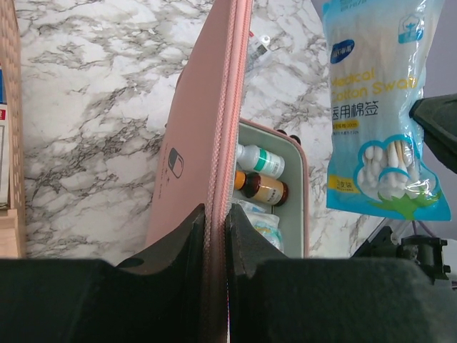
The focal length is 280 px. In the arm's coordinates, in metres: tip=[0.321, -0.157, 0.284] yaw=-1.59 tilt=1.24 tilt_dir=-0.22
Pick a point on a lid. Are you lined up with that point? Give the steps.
Lid: pixel (189, 143)
Spot straight below the gripper: (120, 243)
Offset right in the picture ~ -0.010 m (measured in the arm's xy plane; from this camera angle, the point appears right of the landing spot)
Offset up in the picture ~ 0.044 m
Picture right, in the arm's axes = (cos(yaw), sin(yaw)) = (cos(-1.59), sin(-1.59)) = (-0.019, -1.000)
Picture up, in the arm's axes = (-sin(yaw), cos(yaw)) = (1.000, -0.019)
Move = offset right * picture right + offset up * picture up = -0.010 * (-0.019, -1.000) + 0.044 * (1.000, -0.019) = (0.044, 0.009) m
Goal = tip + move = (0.321, -0.157) + (0.044, 0.009) = (0.365, -0.148) m
Length of the move = sqrt(0.044**2 + 0.009**2) = 0.045 m
Lined up (within 0.02 m)? 0.045 >= 0.02, so no
